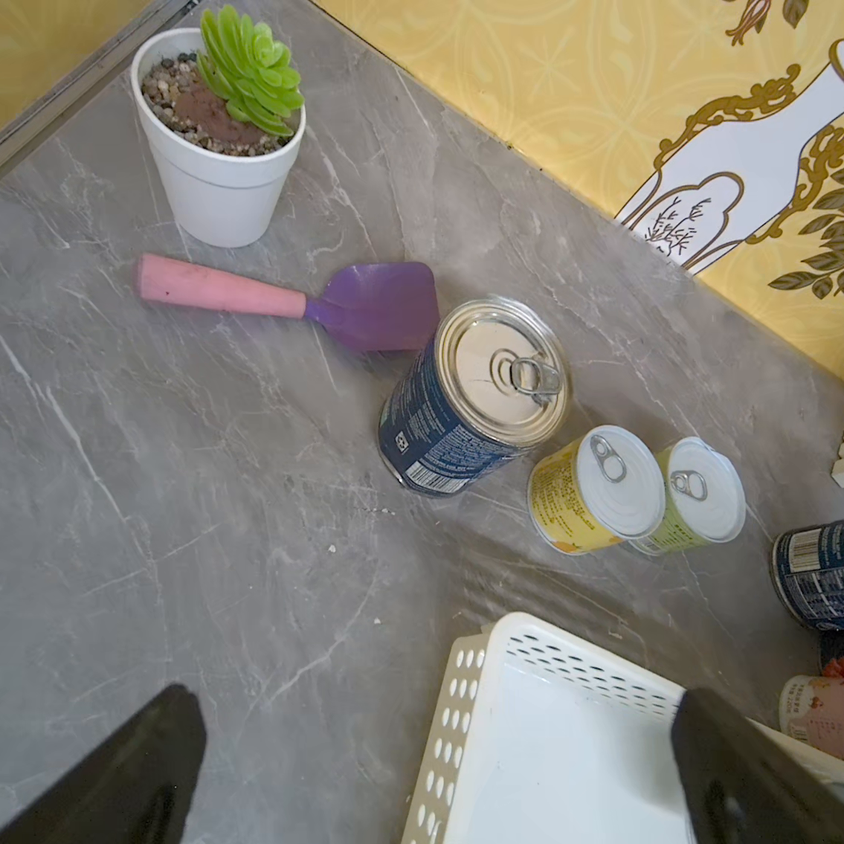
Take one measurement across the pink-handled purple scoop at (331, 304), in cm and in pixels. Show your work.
True size ≈ 19.5 cm
Edges: (145, 299), (437, 308)
Size in the image = √((437 − 145)² + (308 − 299)²) = 292 px
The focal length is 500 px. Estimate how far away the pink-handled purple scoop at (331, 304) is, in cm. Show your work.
Distance = focal length × true size ÷ size in the image = 500 × 19.5 ÷ 292 = 33.4 cm
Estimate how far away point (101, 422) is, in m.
0.29
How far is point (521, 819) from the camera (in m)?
0.30
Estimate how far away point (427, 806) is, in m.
0.27
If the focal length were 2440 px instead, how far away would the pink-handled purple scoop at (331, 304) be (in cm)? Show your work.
Distance = focal length × true size ÷ size in the image = 2440 × 19.5 ÷ 292 = 162.9 cm
